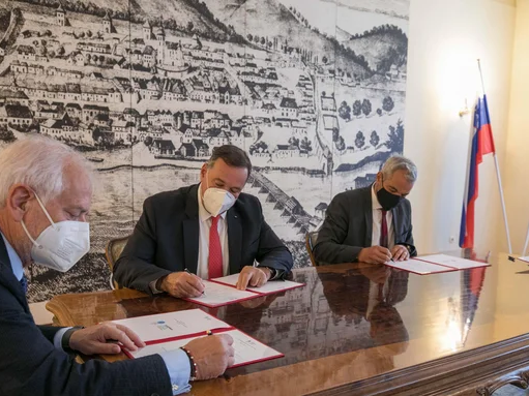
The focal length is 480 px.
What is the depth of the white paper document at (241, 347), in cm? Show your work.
Endpoints: (127, 354), (282, 356)
Actual span ≈ 38.9 cm
Span in pixels = √((282 - 127)² + (356 - 354)²) = 155 px
Distance = focal length · actual span / span in pixels = 480 · 38.9 / 155 = 120.5 cm
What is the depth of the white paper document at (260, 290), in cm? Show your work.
Endpoints: (211, 278), (290, 289)
Actual span ≈ 32.8 cm
Span in pixels = √((290 - 211)² + (289 - 278)²) = 80 px
Distance = focal length · actual span / span in pixels = 480 · 32.8 / 80 = 196.8 cm
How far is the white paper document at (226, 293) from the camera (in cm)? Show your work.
Endpoints: (186, 299), (258, 295)
Actual span ≈ 26.4 cm
Span in pixels = √((258 - 186)² + (299 - 295)²) = 72 px
Distance = focal length · actual span / span in pixels = 480 · 26.4 / 72 = 176.0 cm
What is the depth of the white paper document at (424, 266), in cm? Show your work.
Endpoints: (384, 264), (455, 269)
Actual span ≈ 36.2 cm
Span in pixels = √((455 - 384)² + (269 - 264)²) = 71 px
Distance = focal length · actual span / span in pixels = 480 · 36.2 / 71 = 244.7 cm
